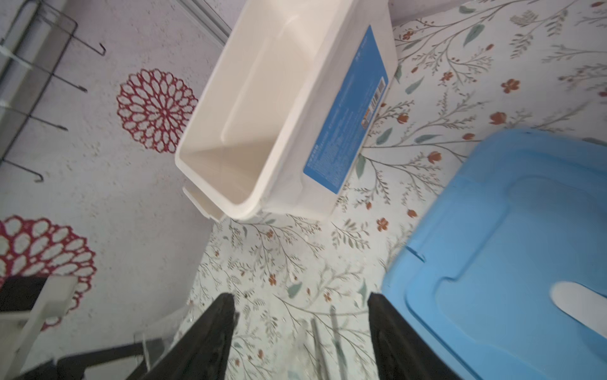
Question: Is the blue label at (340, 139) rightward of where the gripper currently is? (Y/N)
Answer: Y

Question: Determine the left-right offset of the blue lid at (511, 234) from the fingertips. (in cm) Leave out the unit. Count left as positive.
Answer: -20.5

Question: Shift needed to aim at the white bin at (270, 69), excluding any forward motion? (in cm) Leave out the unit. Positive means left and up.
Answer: [5.1, 8.9]

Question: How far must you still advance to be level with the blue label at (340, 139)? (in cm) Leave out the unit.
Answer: 21.3

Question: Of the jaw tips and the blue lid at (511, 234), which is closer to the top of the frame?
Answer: the blue lid at (511, 234)

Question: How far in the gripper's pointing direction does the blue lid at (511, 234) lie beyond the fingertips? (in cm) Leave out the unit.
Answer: 9.9

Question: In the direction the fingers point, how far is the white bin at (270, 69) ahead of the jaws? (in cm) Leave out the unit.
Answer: 38.1

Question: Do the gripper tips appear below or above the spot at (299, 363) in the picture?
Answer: above

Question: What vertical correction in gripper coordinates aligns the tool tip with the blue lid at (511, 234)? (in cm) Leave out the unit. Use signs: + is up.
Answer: -4.5

